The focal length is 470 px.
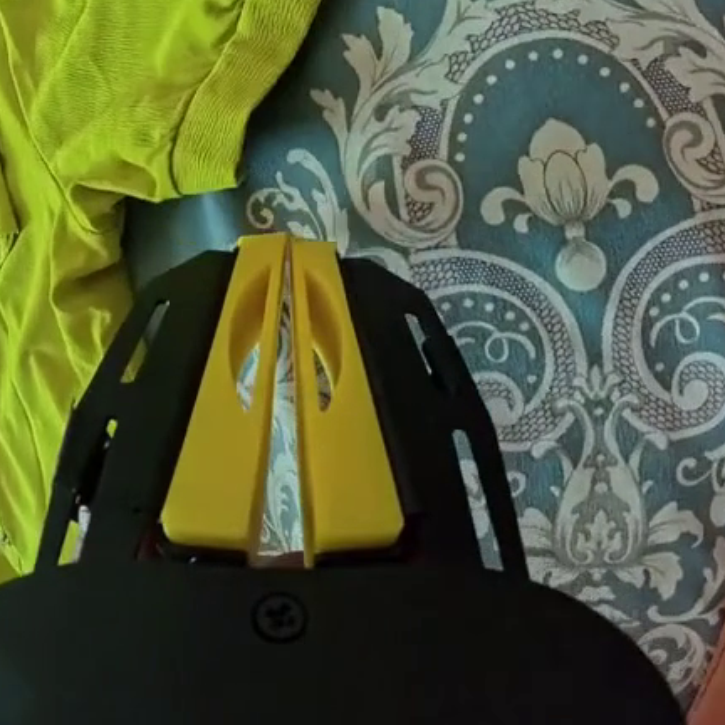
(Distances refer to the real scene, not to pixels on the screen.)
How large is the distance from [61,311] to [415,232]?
0.626 ft

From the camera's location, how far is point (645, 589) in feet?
0.542

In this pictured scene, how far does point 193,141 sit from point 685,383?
19.8cm

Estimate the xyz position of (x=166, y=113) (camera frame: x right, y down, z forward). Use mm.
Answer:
(-78, -99, 159)

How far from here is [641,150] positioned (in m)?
0.124

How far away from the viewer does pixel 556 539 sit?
0.173 m

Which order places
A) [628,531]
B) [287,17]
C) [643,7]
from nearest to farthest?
1. [643,7]
2. [287,17]
3. [628,531]

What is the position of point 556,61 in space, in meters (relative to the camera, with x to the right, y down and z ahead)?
(0.066, -0.091, 0.124)

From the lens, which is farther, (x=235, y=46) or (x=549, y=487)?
(x=549, y=487)

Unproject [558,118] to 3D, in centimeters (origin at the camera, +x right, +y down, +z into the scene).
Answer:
(6.5, -7.3, 13.0)

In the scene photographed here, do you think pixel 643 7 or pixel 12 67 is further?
pixel 12 67

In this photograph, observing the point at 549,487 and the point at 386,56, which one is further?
the point at 549,487

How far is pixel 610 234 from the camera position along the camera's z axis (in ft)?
0.447

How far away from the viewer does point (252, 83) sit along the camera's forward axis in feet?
0.484

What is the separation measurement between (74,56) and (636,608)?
363 millimetres

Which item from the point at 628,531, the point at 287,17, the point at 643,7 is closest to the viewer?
the point at 643,7

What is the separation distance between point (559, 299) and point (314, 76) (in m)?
0.118

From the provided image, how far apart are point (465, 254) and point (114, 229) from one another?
0.168 meters

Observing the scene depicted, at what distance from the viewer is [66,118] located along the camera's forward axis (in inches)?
7.40

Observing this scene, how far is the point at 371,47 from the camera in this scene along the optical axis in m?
0.141

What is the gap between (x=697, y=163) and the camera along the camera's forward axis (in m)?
0.119

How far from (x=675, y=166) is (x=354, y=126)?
109mm

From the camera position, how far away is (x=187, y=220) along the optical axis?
0.192 metres
